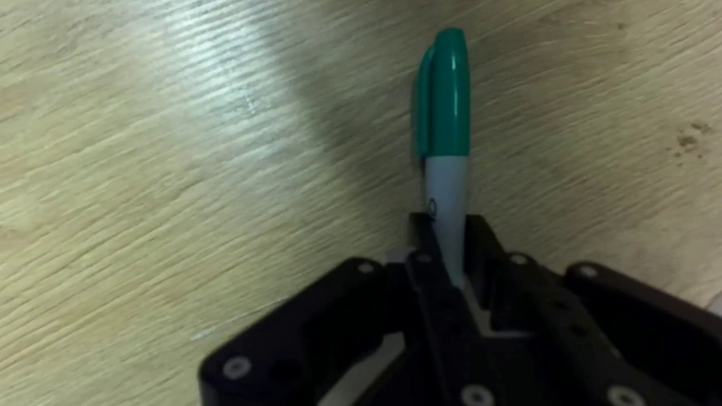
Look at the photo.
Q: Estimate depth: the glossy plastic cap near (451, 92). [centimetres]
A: 16.5
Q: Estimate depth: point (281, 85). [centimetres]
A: 19.1
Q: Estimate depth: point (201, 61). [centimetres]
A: 18.7
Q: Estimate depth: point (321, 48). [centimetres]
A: 19.2
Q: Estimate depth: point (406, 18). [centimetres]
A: 19.6
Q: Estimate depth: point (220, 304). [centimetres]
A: 19.2
